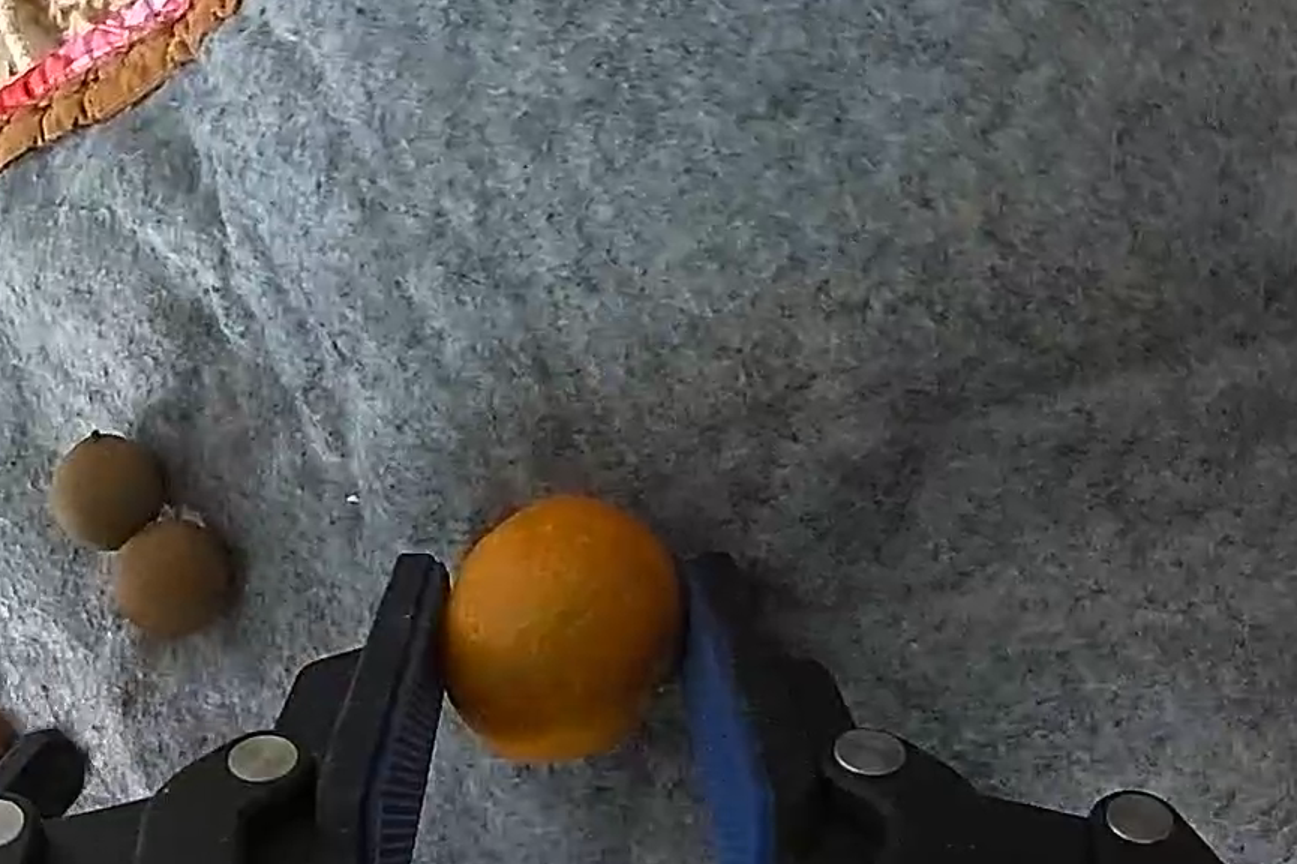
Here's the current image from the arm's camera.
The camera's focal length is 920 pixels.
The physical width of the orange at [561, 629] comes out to 2.8 cm.
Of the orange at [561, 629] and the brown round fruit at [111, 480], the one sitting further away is the brown round fruit.
